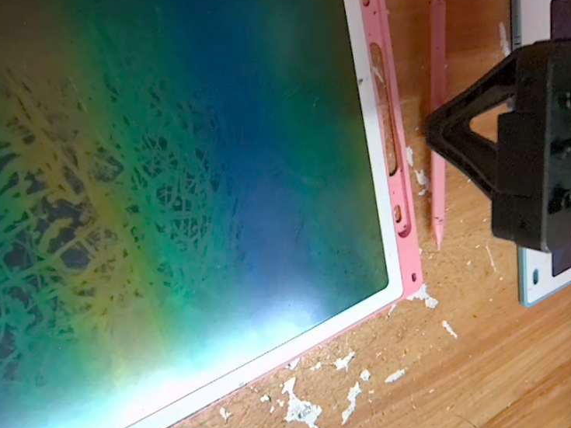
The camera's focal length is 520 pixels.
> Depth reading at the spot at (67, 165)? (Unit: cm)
20 cm
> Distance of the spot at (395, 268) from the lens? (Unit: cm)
28 cm
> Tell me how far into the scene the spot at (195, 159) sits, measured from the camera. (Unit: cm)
22 cm
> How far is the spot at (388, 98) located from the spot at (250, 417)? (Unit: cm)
16 cm
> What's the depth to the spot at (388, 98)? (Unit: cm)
27 cm
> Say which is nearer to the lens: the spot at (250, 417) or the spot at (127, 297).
the spot at (127, 297)
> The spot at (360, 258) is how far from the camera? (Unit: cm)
27 cm
